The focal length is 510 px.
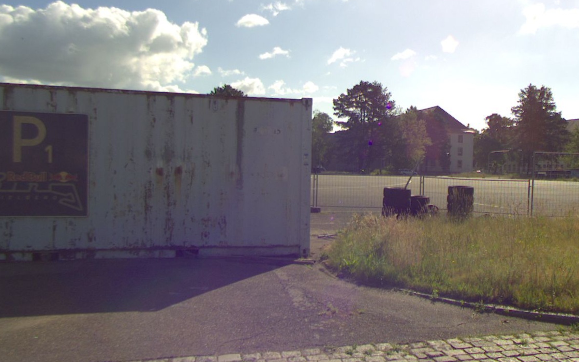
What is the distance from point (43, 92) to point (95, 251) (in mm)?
2409

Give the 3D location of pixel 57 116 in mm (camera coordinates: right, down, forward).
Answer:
(-3437, -927, 8101)

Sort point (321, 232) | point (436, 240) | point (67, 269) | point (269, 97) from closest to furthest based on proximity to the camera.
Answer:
1. point (67, 269)
2. point (436, 240)
3. point (269, 97)
4. point (321, 232)

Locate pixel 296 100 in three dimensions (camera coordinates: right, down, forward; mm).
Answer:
(124, -1309, 8675)

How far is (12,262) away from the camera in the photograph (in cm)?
790

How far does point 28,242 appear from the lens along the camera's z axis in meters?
8.13

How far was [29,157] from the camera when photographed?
8.07 m

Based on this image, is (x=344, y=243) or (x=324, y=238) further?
(x=324, y=238)

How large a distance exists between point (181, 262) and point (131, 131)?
7.05 ft

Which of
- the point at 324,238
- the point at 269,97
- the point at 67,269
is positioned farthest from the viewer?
the point at 324,238

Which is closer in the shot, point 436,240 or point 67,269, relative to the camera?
point 67,269

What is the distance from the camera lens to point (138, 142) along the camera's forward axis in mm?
8358

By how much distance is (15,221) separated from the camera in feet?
26.5

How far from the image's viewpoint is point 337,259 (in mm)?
8103

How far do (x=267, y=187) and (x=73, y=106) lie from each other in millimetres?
3149

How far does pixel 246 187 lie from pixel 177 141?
1.28 meters

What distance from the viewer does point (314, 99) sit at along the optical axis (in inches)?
344

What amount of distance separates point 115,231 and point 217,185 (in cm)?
167

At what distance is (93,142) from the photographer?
323 inches

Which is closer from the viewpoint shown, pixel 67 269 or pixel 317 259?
pixel 67 269

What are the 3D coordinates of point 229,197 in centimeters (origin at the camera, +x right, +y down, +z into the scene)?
(-95, 26, 859)

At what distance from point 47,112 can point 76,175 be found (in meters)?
0.97

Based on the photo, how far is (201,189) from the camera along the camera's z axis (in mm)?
8529
